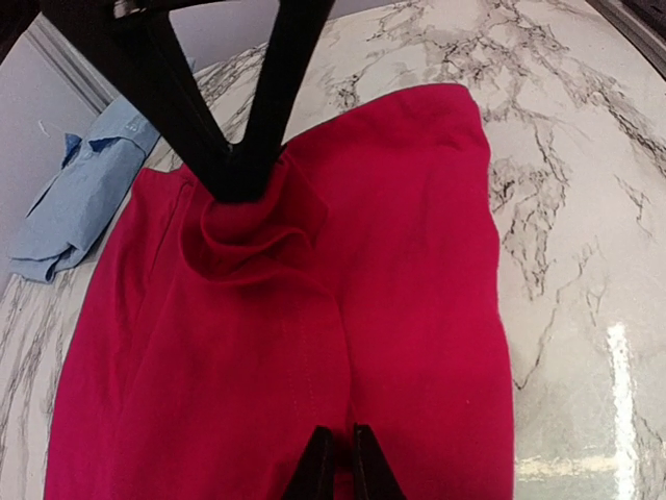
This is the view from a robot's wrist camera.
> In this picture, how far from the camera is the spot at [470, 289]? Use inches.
Estimated at 4.3 inches.
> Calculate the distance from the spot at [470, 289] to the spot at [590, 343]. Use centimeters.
That's roughly 4.7 centimeters.
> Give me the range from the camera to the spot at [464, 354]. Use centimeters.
I'd say 10.0 centimeters.
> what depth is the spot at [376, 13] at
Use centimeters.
About 30.0 centimeters.
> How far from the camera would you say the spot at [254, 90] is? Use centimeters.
The spot at [254, 90] sits about 28.8 centimeters away.
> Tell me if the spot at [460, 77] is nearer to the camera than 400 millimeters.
Yes.
